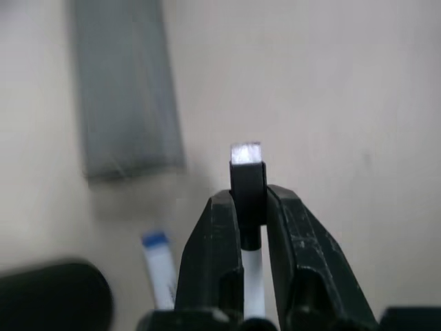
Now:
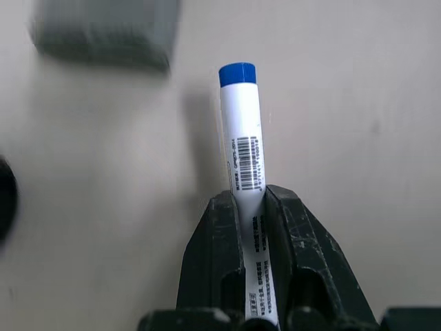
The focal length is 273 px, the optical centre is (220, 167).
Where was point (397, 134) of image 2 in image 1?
[388, 153]
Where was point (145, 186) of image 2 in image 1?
hidden
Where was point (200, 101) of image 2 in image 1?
[214, 178]
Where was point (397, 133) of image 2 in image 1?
[388, 153]
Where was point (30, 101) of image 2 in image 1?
[96, 215]
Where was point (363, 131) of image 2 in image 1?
[355, 161]
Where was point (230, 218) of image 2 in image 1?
on the gripper
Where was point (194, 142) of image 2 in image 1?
hidden
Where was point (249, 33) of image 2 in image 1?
[235, 110]
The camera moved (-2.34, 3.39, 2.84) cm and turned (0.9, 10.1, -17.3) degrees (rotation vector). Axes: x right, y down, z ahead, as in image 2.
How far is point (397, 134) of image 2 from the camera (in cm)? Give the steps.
In image 1: (388, 153)
Lens distortion: small
Corrected for the turn = (388, 153) rotated by (-0.9, -10.1, 17.3) degrees = (325, 198)
Shift in x = 325 - 397 = -72 px
Pixels from centre = 325 - 220 = 105 px
Depth = (focal length · move right - pixels from centre · move ahead) / shift = (273 · (-2.34) - 105 · 2.84) / (-72) = (-638.82 - 298.2) / (-72) = -937.02 / (-72) = 13.0 cm
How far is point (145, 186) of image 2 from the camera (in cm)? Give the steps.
In image 1: hidden, so can't triangulate
Estimated depth ≈ 12.0 cm
